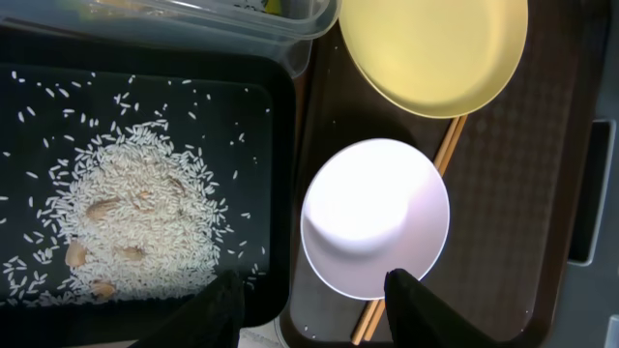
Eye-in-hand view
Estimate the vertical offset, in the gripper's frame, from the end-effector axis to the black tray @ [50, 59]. up: 5.1 cm
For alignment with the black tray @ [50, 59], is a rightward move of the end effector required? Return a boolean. false
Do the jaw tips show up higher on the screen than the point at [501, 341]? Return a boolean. true
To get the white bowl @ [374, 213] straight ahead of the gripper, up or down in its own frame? down
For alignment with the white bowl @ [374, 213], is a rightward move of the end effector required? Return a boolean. true
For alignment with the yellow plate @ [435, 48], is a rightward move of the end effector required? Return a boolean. true
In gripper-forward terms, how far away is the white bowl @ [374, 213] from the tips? 16.5 cm
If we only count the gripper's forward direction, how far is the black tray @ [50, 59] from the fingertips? 14.2 cm
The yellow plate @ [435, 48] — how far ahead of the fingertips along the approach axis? 23.4 cm
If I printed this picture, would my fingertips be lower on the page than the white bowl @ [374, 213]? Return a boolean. true
